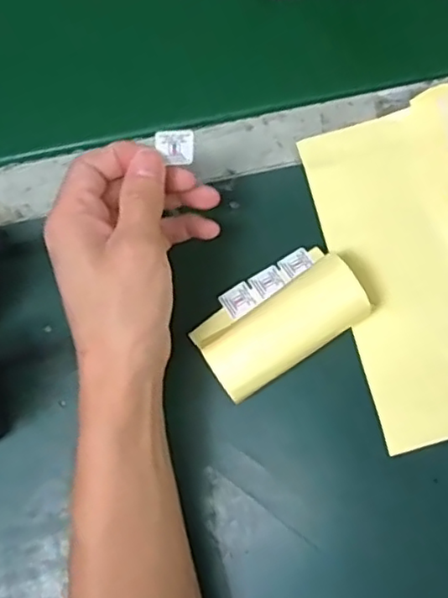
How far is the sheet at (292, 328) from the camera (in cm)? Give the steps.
Endpoints: (210, 369), (353, 273)
Real size ≈ 10.3 cm
Apparent size = √((353 − 210)² + (369 − 273)²) = 172 px
Focal length ≈ 620 px
Distance from the camera = focal length × real size / apparent size = 620 × 10.3 / 172 = 37.1 cm
